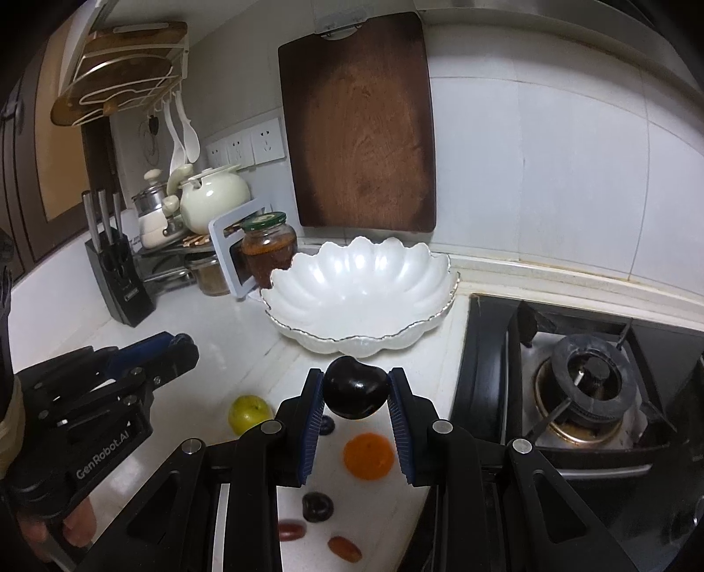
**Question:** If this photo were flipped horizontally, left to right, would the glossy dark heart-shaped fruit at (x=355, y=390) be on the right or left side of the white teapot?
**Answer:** left

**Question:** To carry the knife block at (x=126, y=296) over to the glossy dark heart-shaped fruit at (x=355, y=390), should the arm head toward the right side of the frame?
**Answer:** yes

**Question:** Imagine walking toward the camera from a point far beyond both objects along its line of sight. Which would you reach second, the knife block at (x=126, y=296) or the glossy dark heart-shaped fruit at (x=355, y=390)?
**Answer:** the glossy dark heart-shaped fruit

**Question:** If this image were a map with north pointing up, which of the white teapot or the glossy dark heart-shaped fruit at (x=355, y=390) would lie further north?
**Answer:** the white teapot

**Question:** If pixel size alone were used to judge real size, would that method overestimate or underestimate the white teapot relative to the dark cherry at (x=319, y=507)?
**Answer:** underestimate

